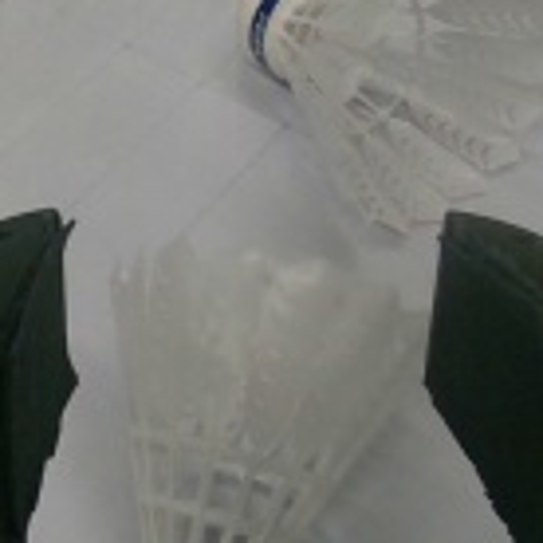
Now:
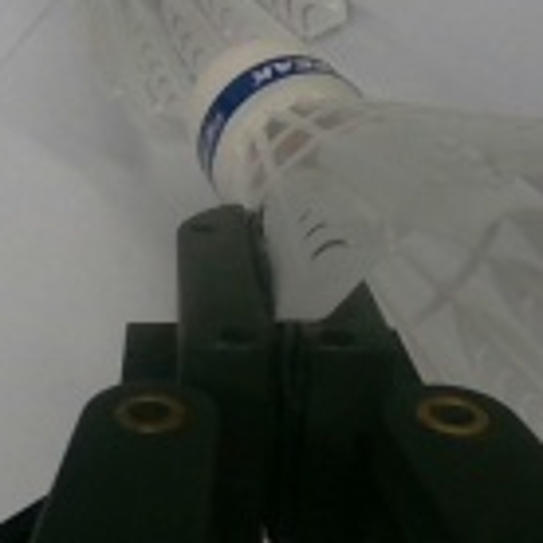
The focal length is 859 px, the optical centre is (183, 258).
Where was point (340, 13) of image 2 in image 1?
[514, 153]
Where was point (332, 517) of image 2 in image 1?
on the gripper
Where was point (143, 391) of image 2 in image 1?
on the gripper
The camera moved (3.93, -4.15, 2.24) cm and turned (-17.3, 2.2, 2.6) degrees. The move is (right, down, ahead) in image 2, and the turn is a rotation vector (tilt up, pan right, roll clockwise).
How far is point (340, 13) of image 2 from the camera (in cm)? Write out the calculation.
In image 1: (514, 153)
Lens distortion: small
Without the rotation = (514, 153) rotated by (17.3, -2.2, -2.6) degrees = (493, -142)
Disparity in y = -142 - 13 = -155 px
Pixels from centre = -142 - 258 = -400 px
Depth = (focal length * move down - pixels from centre * move ahead) / disparity = (859 * (-4.15) - (-400) * 2.24) / (-155) = (-3564.85 - (-896)) / (-155) = -2668.85 / (-155) = 17.2 cm
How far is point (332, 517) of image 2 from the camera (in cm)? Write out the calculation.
In image 1: it moves with the camera, so can't triangulate
Depth ≈ 8.2 cm
